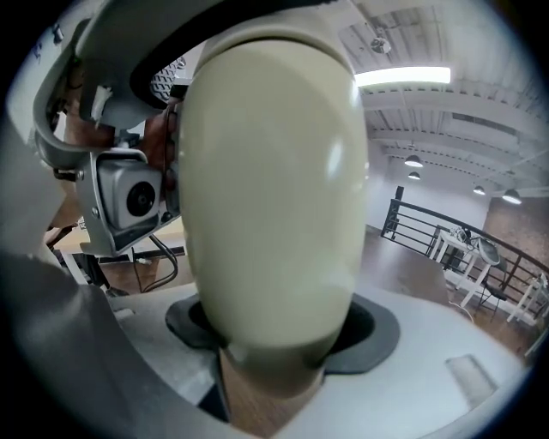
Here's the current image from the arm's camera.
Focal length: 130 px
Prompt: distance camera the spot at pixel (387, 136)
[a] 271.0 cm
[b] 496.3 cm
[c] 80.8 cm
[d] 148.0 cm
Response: a

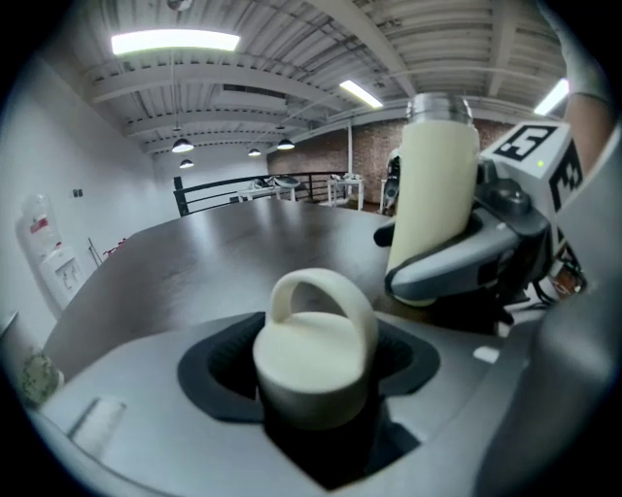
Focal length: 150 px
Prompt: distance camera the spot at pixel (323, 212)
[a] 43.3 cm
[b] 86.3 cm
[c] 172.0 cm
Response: a

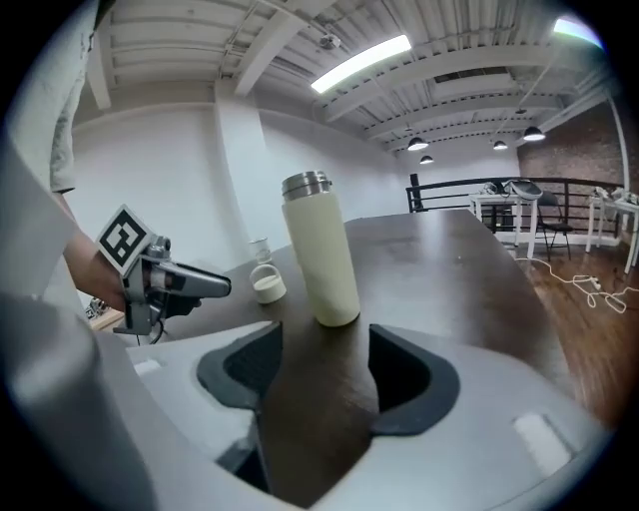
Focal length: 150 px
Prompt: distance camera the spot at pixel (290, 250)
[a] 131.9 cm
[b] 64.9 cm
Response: b

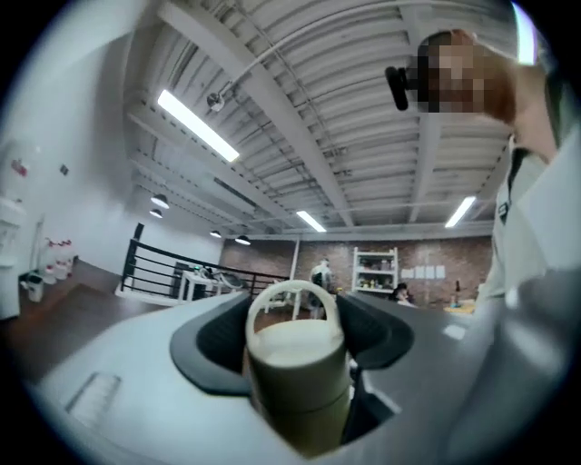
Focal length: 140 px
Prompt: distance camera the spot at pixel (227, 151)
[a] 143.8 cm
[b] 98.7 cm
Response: a

